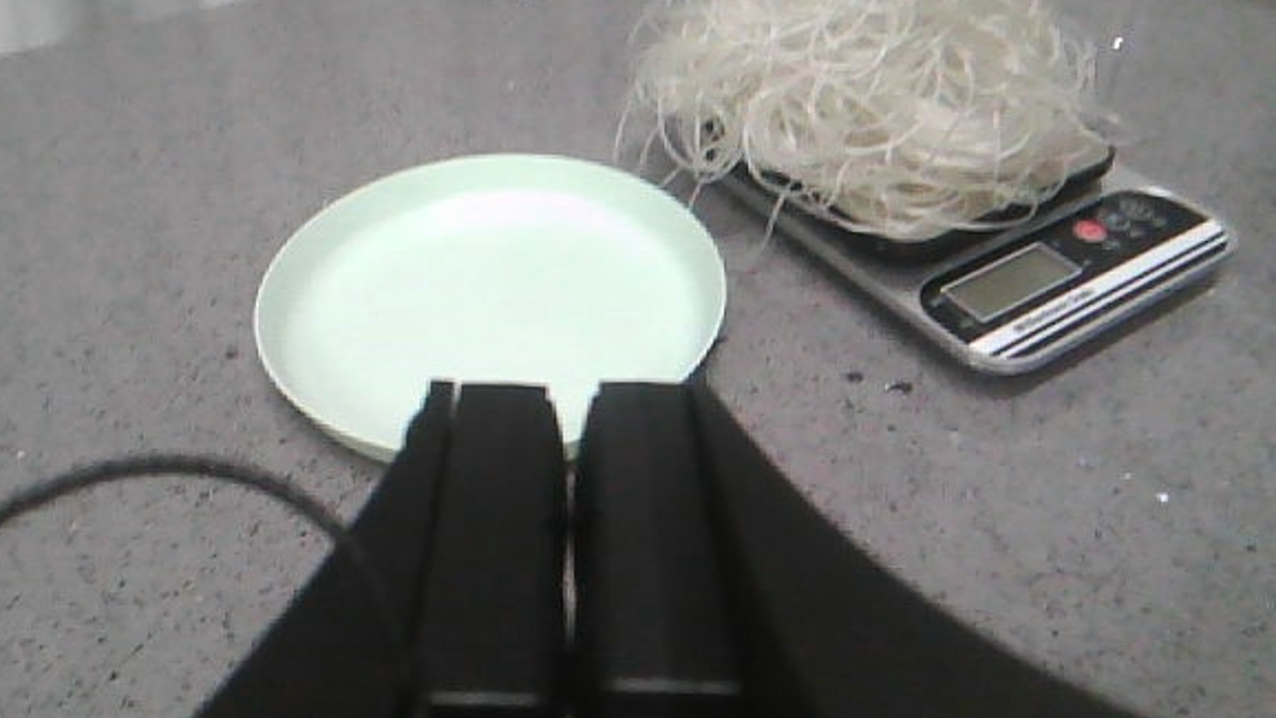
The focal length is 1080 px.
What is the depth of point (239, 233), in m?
0.506
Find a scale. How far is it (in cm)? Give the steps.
Location: (1014, 297)
Edge pixels: (870, 293), (1233, 239)
Apparent size = √((1233 - 870)² + (293 - 239)²) = 367 px
Actual size ≈ 14.9 cm
Depth = focal length × actual size / apparent size = 1080 × 14.9 / 367 = 43.8 cm
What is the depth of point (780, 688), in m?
0.070
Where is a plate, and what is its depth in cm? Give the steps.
Location: (548, 270)
Edge pixels: (254, 313), (722, 296)
Apparent size = √((722 - 254)² + (313 - 296)²) = 468 px
Actual size ≈ 18.2 cm
Depth = focal length × actual size / apparent size = 1080 × 18.2 / 468 = 42.0 cm
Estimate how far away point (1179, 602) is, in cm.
32.2
